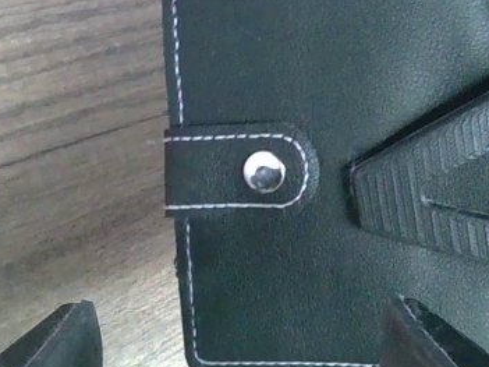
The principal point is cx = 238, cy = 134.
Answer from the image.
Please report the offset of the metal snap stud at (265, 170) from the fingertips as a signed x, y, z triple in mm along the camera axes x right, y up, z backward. (6, 26, -31)
